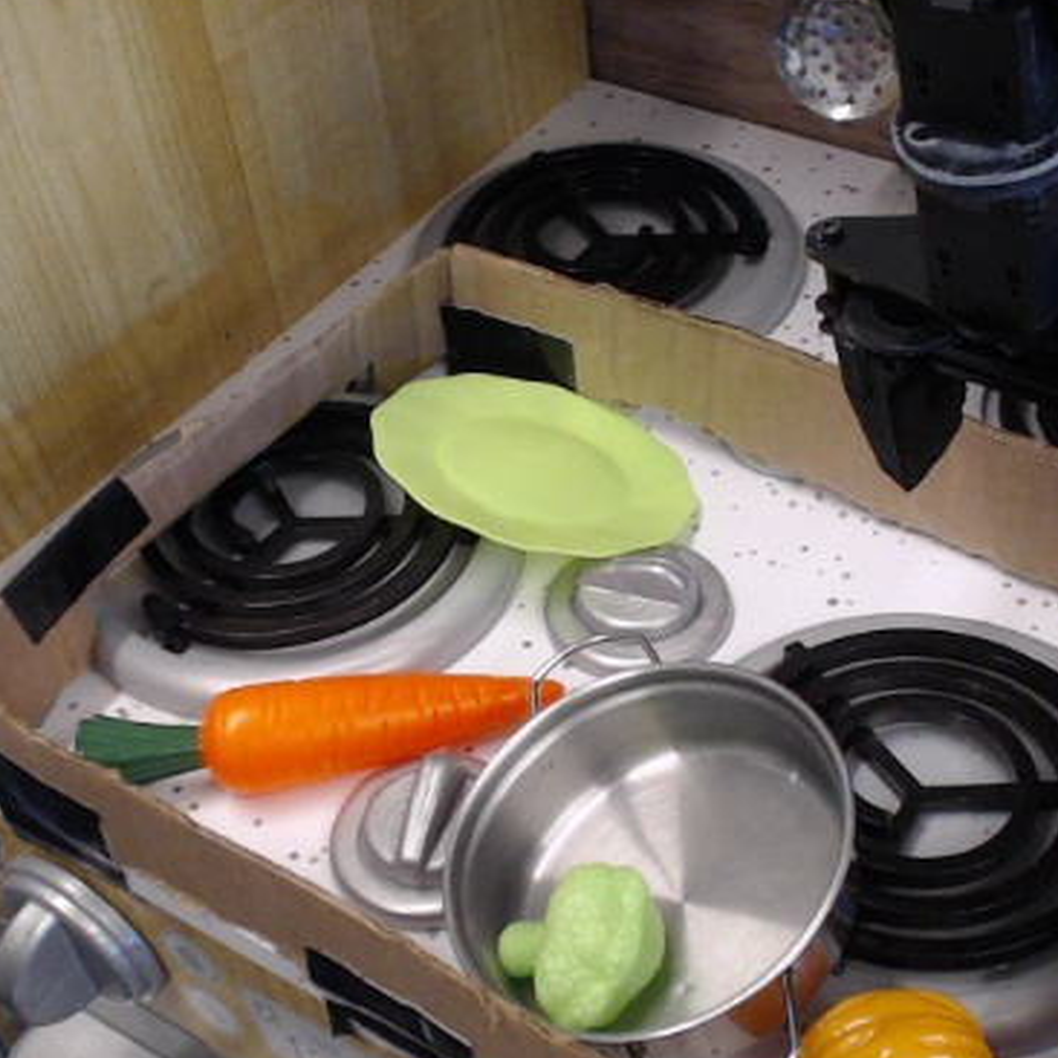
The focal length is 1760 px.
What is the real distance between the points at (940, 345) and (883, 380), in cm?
1.5
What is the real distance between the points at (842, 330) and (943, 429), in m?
0.049
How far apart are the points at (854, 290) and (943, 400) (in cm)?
4.4
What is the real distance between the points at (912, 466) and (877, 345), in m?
0.043
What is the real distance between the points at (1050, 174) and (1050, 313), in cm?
3.8
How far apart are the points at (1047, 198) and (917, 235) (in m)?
0.054
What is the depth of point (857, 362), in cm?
40.0
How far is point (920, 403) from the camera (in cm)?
41.7
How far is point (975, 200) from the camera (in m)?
0.341
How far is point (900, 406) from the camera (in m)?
0.409
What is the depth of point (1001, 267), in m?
0.350
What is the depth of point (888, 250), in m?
0.385
